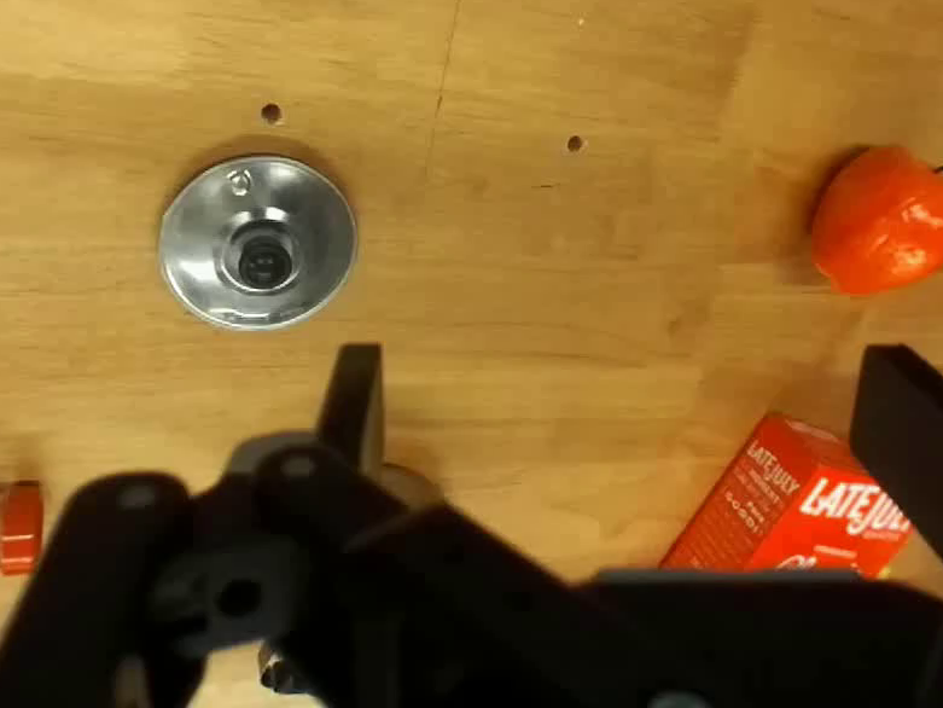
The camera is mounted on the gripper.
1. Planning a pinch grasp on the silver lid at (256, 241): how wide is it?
Something like 9.3 centimeters.
